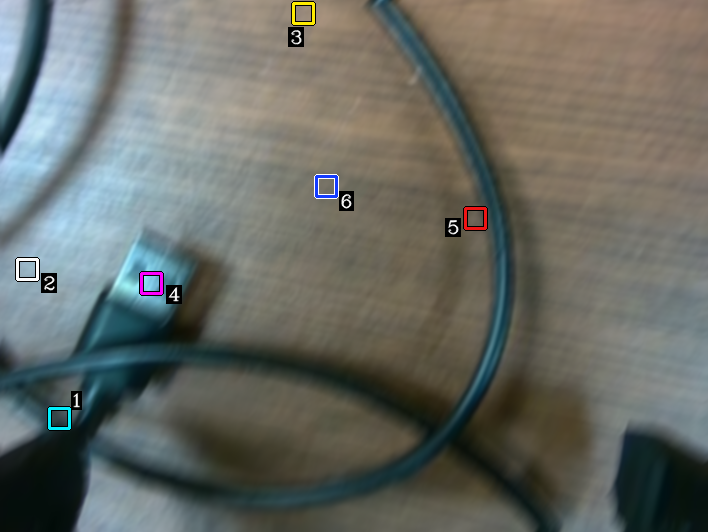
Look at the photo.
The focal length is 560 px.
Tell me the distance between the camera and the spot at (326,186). 11.1 cm
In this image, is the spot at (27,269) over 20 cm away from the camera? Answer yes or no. no
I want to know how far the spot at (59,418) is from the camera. 11.6 cm
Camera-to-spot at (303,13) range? 11.1 cm
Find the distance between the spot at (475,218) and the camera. 10.8 cm
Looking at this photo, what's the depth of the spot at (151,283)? 10.5 cm
